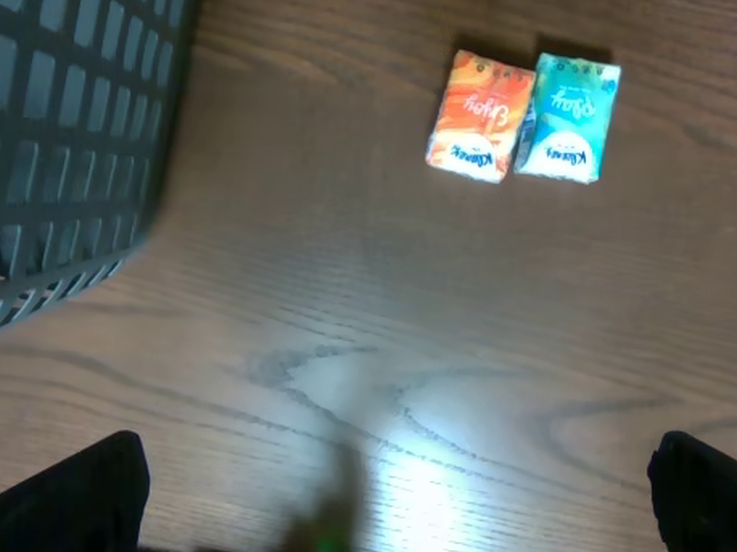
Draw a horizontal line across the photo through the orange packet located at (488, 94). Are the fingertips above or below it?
below
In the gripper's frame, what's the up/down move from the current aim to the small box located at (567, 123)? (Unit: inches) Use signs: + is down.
-0.7
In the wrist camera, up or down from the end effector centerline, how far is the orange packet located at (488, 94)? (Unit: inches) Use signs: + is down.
-1.3
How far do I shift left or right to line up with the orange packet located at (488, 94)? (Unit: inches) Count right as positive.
2.3
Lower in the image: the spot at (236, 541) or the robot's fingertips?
the spot at (236, 541)
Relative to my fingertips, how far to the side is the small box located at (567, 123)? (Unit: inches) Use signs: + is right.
4.2
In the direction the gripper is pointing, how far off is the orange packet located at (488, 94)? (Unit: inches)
10.9
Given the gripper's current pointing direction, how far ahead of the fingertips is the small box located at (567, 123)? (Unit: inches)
10.4
